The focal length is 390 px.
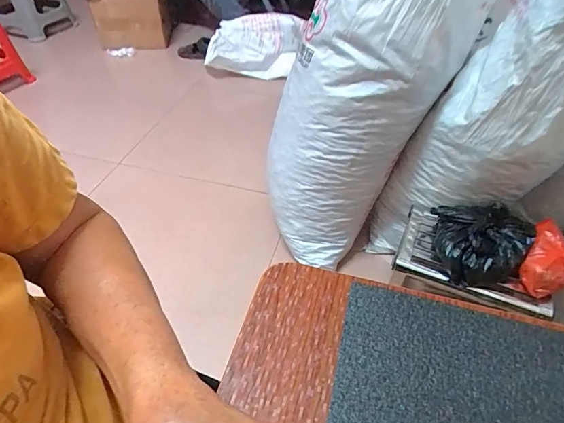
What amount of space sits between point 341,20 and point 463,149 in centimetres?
34.0

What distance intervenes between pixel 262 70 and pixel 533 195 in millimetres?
1249

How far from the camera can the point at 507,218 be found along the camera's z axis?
745 millimetres

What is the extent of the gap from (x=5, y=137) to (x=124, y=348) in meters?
0.14

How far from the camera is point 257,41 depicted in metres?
1.81

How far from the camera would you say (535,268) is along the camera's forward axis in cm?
68.5

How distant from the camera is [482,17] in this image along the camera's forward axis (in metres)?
0.74

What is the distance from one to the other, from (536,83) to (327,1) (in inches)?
15.58

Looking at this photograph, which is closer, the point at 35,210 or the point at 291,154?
the point at 35,210

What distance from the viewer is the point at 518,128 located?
659 millimetres

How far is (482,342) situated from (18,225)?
0.33 meters

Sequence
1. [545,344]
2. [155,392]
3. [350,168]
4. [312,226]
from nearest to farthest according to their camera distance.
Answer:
[155,392] → [545,344] → [350,168] → [312,226]

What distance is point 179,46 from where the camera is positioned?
6.726 ft

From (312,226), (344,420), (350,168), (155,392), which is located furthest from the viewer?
(312,226)

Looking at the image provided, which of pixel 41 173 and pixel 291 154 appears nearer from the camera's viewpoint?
pixel 41 173

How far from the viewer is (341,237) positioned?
0.95m

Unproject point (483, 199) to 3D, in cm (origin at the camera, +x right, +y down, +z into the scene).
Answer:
(43.0, -2.6, 81.3)

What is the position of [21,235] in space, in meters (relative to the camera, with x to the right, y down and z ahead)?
(-0.173, 0.016, 0.261)

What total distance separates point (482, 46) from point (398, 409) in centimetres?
81.4

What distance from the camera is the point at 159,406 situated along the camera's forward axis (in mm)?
176

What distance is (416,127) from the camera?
2.682 feet

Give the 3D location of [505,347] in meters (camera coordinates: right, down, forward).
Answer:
(0.166, 0.101, 0.280)

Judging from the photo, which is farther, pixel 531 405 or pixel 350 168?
pixel 350 168
